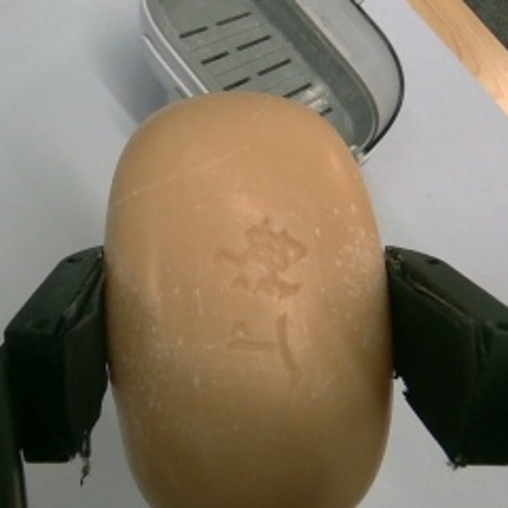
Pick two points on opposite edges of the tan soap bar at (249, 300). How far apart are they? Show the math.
Real span ≈ 5.2 cm
Endpoints: (106, 300), (386, 300)
Apparent span = 386 - 106 = 280 px
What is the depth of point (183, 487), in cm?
7.6
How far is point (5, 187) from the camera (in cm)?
22.1
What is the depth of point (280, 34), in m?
0.24
